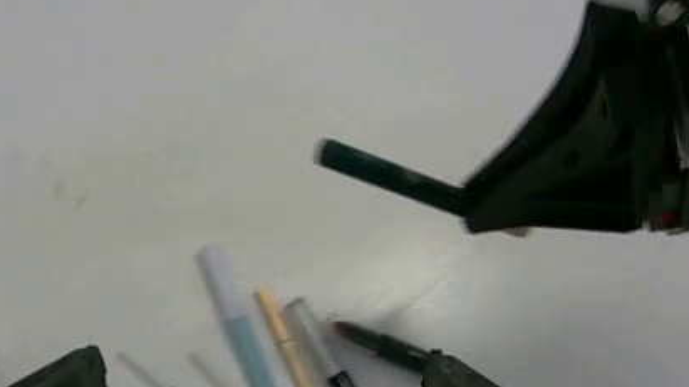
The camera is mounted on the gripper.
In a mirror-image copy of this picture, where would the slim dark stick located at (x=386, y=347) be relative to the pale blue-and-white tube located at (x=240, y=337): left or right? left
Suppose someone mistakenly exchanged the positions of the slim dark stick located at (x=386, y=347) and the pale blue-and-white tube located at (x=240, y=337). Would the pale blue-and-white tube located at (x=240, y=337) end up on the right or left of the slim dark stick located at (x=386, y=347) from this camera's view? right
